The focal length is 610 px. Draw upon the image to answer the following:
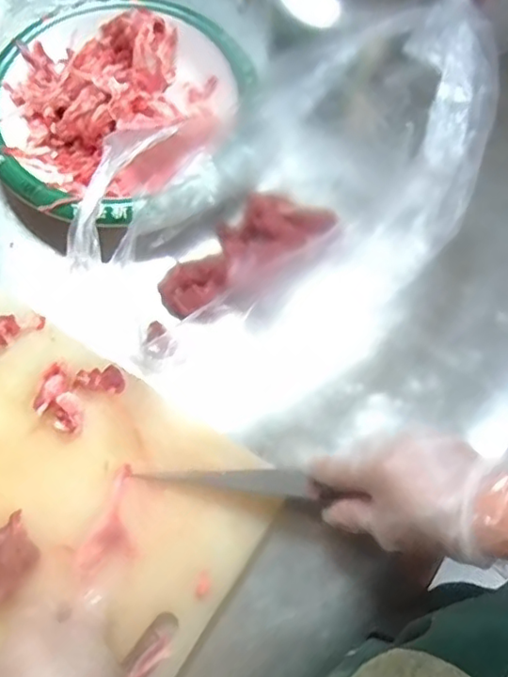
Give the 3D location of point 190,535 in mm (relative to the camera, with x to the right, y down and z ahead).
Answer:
(-47, 146, 446)

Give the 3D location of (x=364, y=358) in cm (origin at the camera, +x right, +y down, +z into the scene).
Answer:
(9.3, 1.7, 51.1)

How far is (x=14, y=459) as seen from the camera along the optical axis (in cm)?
47.0

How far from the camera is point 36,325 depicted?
0.515 m

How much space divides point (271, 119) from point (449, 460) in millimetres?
376

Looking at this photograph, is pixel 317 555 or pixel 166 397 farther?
pixel 166 397

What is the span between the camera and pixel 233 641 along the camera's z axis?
43.3 centimetres

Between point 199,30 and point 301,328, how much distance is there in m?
0.351

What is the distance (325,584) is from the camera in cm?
44.2

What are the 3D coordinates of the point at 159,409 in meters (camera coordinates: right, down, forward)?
(-0.076, 0.057, 0.489)

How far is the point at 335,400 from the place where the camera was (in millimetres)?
502

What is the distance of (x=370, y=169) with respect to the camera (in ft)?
1.809

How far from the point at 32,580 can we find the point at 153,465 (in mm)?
116

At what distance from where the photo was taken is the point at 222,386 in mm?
498

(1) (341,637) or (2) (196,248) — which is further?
(2) (196,248)

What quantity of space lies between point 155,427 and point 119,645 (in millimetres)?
158

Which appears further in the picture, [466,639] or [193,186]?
[193,186]

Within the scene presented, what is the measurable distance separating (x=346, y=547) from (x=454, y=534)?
119 millimetres

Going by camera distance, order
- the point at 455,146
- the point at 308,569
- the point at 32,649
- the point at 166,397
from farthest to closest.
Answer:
the point at 166,397 > the point at 308,569 > the point at 455,146 > the point at 32,649

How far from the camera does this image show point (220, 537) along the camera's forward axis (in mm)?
446

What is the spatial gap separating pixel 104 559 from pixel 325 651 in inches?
6.79

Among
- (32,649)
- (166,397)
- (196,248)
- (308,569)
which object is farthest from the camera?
(196,248)

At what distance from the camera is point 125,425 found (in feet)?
1.573
